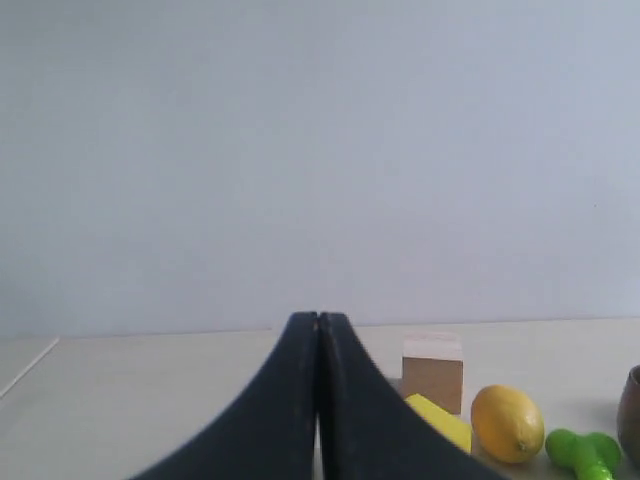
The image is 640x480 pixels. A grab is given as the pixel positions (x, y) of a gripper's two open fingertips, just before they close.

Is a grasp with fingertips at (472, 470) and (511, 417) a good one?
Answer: No

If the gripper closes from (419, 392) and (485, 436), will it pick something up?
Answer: No

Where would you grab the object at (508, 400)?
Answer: [[457, 427], [556, 430]]

